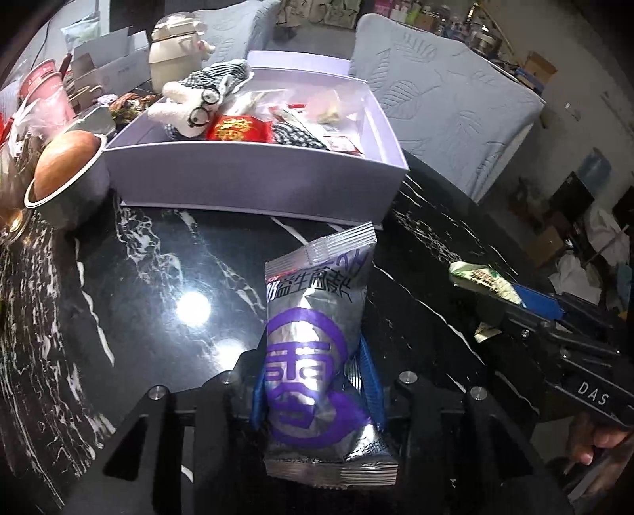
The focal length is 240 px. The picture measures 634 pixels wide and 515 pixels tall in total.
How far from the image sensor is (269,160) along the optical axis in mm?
133

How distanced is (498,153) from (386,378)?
51.3 cm

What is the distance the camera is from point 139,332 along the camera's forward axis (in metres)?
0.113

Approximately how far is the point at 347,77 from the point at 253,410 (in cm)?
34.9

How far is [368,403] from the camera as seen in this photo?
77 millimetres

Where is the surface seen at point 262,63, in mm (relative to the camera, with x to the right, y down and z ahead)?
(-113, -427, 366)

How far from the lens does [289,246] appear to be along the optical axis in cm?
16.1

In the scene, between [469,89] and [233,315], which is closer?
[233,315]

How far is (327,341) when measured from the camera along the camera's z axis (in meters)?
0.079

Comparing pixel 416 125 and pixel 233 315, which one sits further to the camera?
pixel 416 125

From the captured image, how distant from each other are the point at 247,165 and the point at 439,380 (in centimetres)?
17.9

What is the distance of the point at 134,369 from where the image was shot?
10.1 centimetres

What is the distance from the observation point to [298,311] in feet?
0.276

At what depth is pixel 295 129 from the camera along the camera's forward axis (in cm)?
19.3

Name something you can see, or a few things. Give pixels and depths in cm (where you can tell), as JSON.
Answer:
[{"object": "lavender box", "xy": [254, 185], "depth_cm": 14.9}, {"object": "metal bowl", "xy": [74, 185]}]

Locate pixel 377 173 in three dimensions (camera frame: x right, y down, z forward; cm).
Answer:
(3.8, -5.8, 13.8)

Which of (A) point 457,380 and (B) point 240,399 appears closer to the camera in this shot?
(B) point 240,399

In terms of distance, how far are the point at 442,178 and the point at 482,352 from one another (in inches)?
8.08
